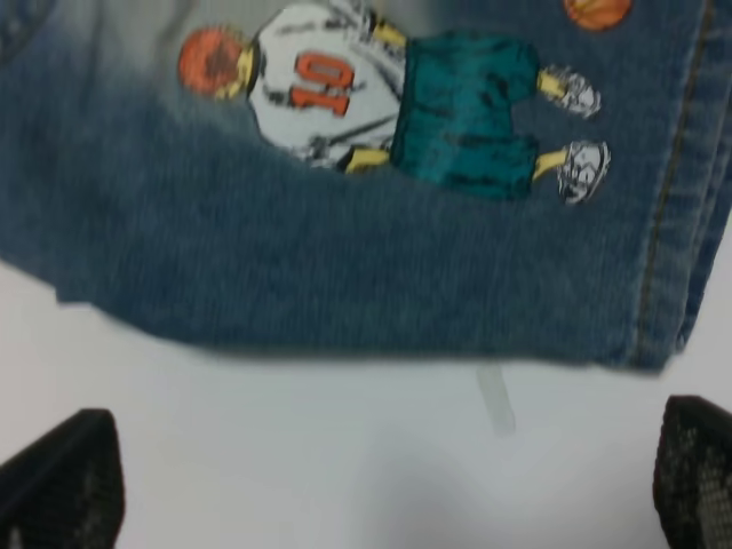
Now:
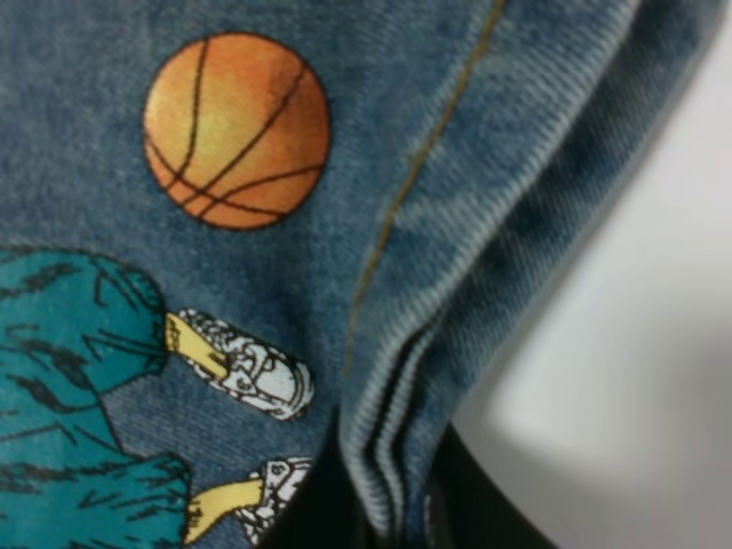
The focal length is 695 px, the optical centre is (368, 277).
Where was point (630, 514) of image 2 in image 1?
out of view
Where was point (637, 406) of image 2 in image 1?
out of view
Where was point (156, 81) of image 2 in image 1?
out of view
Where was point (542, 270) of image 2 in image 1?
out of view
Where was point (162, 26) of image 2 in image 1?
out of view
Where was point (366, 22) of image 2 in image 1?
out of view
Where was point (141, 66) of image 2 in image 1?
out of view
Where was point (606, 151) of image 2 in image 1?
out of view
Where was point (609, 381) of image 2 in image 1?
out of view
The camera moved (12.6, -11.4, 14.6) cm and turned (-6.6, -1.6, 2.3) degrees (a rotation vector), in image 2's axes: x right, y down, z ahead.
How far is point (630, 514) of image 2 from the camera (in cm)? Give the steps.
In image 1: out of view, so can't triangulate
Estimated depth ≈ 13.1 cm
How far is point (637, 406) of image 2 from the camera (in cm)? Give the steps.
In image 1: out of view, so can't triangulate
Estimated depth ≈ 12.6 cm
